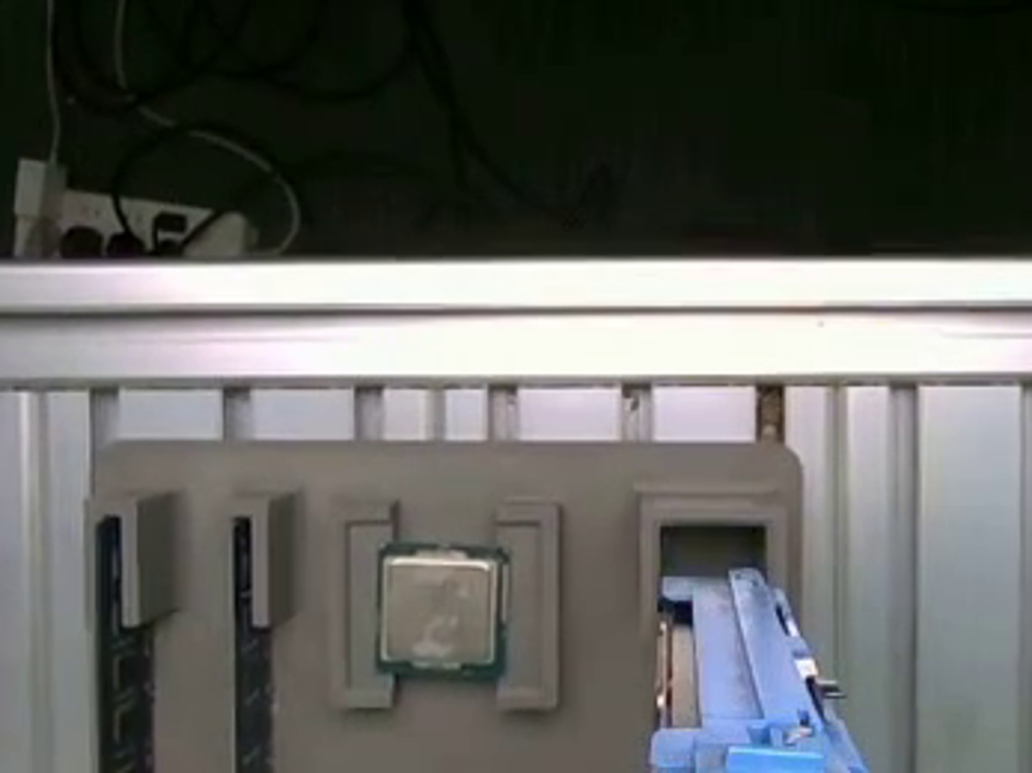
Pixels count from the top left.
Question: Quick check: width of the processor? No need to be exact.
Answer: 0.04m

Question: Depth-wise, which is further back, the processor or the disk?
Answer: the processor

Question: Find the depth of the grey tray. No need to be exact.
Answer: 0.34m

